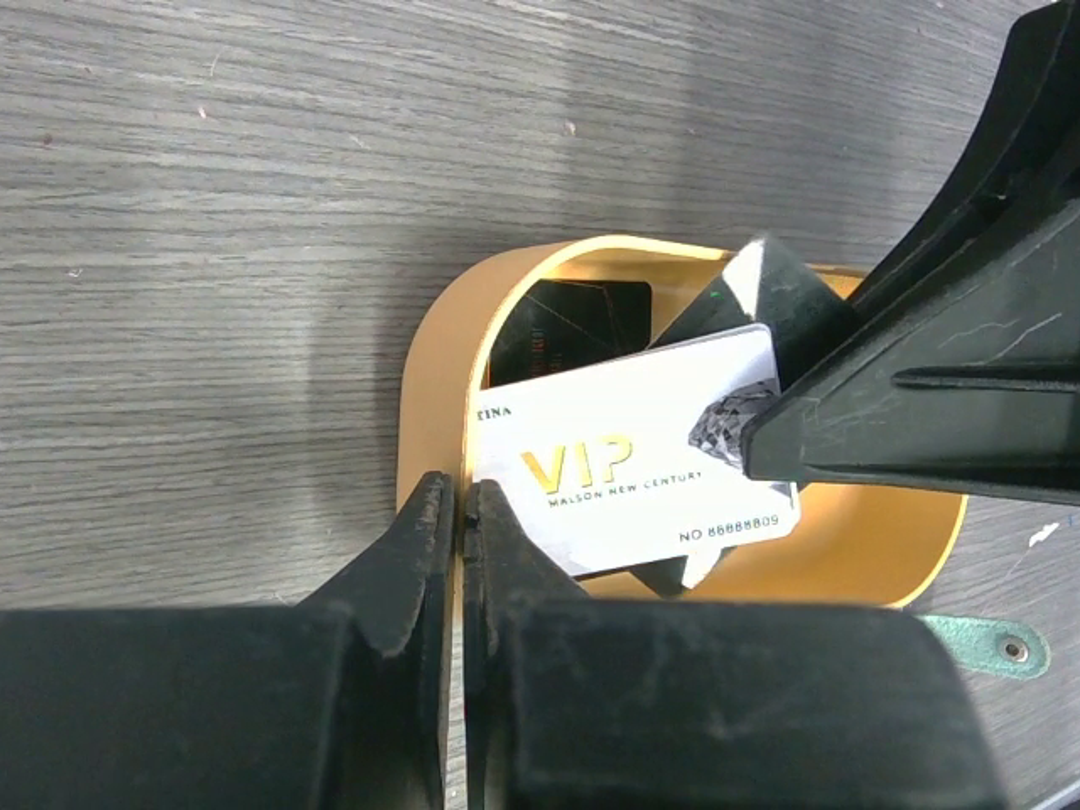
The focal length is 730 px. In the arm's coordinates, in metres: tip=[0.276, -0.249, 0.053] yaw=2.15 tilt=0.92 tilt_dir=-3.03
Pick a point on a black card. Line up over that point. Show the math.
Black card: pixel (579, 321)
Spot straight below the gripper: (380, 471)
Error right in the image ≈ 0.053 m
Error up in the image ≈ 0.037 m
Image right, in the arm's axes = (cos(yaw), sin(yaw)) = (cos(2.15), sin(2.15)) = (-0.547, 0.837)
Image up, in the arm's axes = (-sin(yaw), cos(yaw)) = (-0.837, -0.547)
Move = error right × image right + error up × image up = 0.053 × (-0.547, 0.837) + 0.037 × (-0.837, -0.547) = (-0.060, 0.024) m
Goal = tip + move = (0.276, -0.249) + (-0.060, 0.024) = (0.216, -0.225) m
Distance to move = √((-0.060)² + 0.024²) = 0.065 m
Lined up to begin with (within 0.02 m)? 0.065 ≥ 0.02, so no
